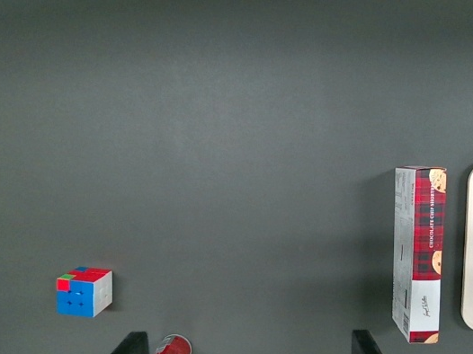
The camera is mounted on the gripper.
Tell me how to nudge the arm so it's aiming right at the red tartan box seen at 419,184.

right by 0.197 metres, then up by 0.051 metres

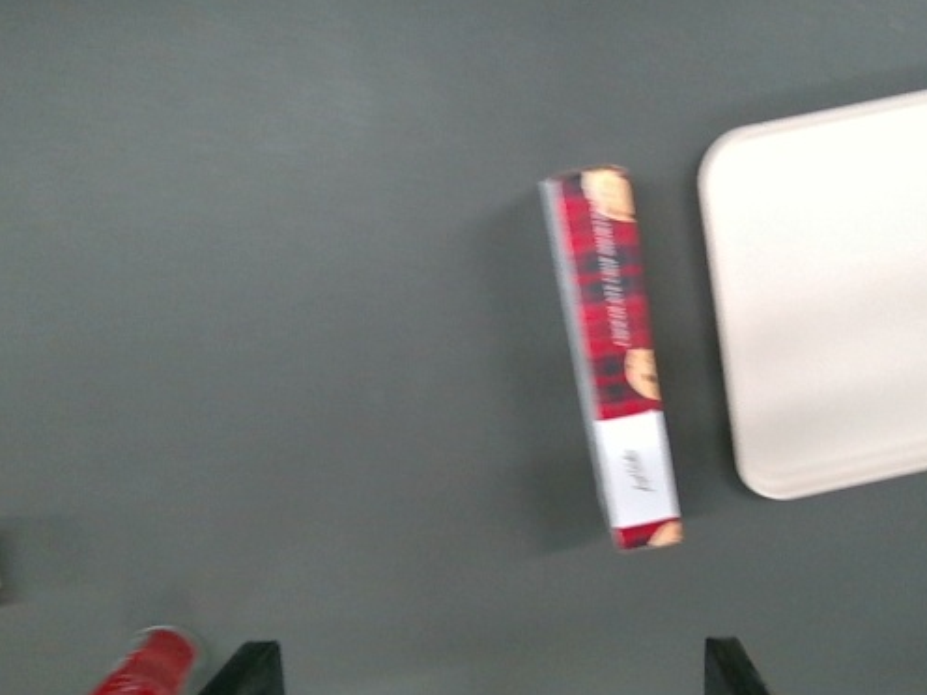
Tell me how to nudge the arm so it's aiming right at the red tartan box seen at 587,202.

right by 0.039 metres, then up by 0.126 metres

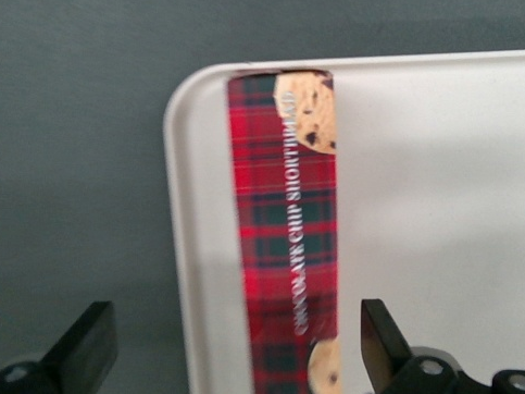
Tell me how to nudge the arm so it's aiming right at the red tartan box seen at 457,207.

right by 0.120 metres, then up by 0.017 metres

